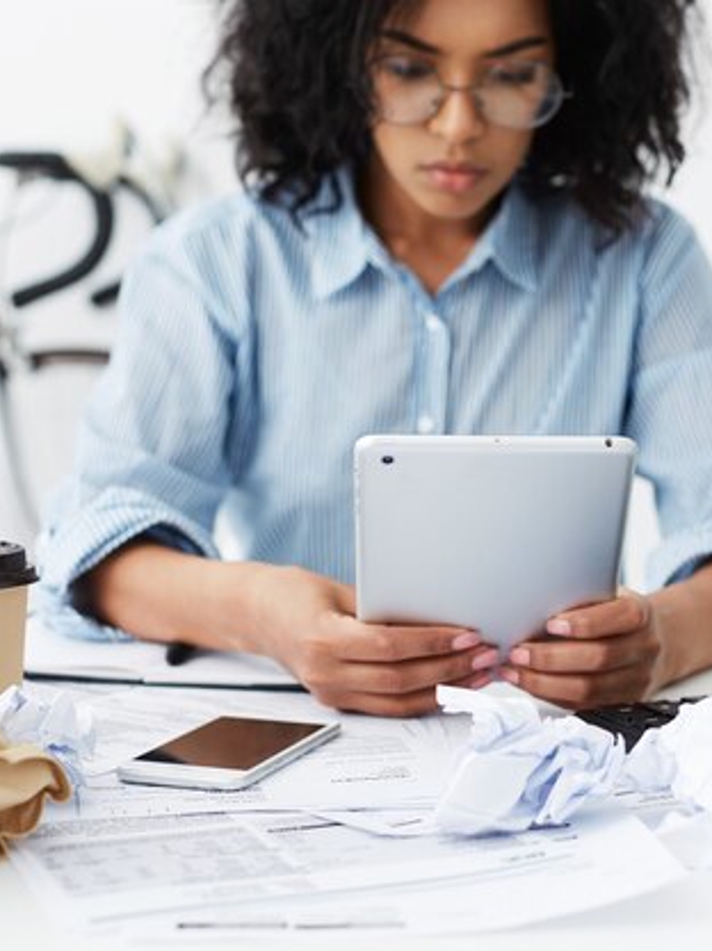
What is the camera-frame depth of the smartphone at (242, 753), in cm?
78.0
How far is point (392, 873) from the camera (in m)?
0.610
